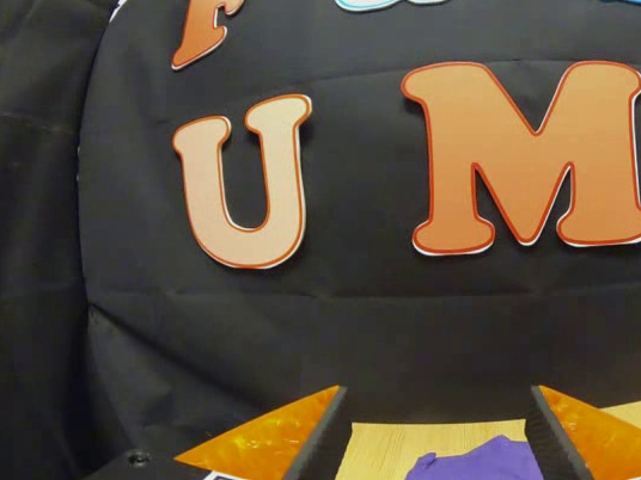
<question>what is distance between the surface at (242, 222) and the surface at (246, 185)
Use cm.</question>
<answer>A string stretched from the surface at (242, 222) to the surface at (246, 185) would measure 7.2 cm.</answer>
<question>What is the distance between the camera and the surface at (618, 110)? Use cm.</question>
<answer>Relative to the camera, the surface at (618, 110) sits at a depth of 38.4 cm.</answer>
<question>How distant is the surface at (618, 110) from the surface at (492, 196)? Use cm.</question>
<answer>A string stretched from the surface at (492, 196) to the surface at (618, 110) would measure 24.4 cm.</answer>
<question>Straight-line distance, the surface at (404, 4) to the surface at (630, 268)? Use cm.</question>
<answer>The actual distance between the surface at (404, 4) and the surface at (630, 268) is close to 60.6 cm.</answer>
